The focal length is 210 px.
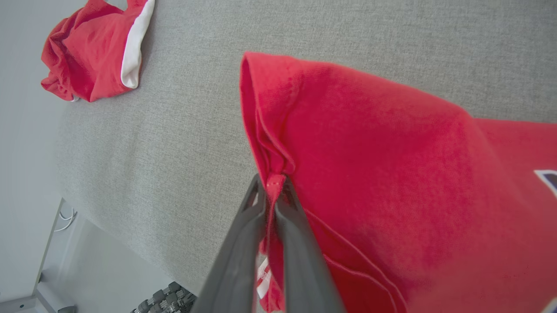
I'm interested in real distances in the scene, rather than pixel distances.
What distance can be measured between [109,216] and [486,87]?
395mm

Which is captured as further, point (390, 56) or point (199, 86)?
point (199, 86)

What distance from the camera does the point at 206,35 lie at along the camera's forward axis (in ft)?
0.755

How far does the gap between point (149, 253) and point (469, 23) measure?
35.0 centimetres

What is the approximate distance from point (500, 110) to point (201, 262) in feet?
0.829

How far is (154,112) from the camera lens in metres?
0.240

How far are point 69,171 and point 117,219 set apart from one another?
15.1 cm

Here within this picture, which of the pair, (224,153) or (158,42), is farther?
(158,42)

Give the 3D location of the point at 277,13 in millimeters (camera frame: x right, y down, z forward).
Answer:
(0, -136, 200)

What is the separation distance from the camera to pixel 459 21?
142 millimetres

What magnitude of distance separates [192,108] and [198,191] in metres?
0.085

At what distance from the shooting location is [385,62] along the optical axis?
153mm

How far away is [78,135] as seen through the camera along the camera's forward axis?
1.039 feet

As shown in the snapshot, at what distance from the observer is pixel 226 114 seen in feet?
0.649

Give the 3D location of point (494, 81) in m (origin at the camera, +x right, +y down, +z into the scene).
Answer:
(0.136, -0.047, 0.127)

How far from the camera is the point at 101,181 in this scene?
27.8 centimetres

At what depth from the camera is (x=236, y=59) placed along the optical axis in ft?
0.673

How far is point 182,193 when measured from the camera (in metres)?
0.210

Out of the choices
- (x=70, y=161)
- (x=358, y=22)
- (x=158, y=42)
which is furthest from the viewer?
(x=70, y=161)

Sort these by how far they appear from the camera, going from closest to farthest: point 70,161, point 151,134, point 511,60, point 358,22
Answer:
1. point 511,60
2. point 358,22
3. point 151,134
4. point 70,161

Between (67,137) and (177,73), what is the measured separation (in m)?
0.258

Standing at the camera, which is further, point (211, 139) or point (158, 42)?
point (158, 42)

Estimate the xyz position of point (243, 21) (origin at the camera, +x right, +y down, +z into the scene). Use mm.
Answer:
(-35, -136, 214)
